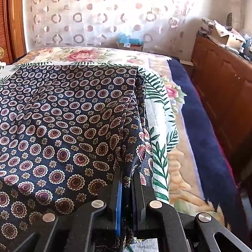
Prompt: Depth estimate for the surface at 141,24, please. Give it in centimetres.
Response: Maybe 165.7 centimetres.

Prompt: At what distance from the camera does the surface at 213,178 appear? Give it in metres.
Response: Somewhere near 0.436 metres.

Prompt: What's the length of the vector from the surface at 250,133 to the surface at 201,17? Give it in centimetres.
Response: 154.5 centimetres or so.

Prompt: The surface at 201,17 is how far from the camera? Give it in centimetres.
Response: It's about 149.0 centimetres away.

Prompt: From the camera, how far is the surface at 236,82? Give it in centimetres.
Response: The depth is 103.9 centimetres.

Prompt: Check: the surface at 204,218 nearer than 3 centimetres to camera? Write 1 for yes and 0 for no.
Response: 0

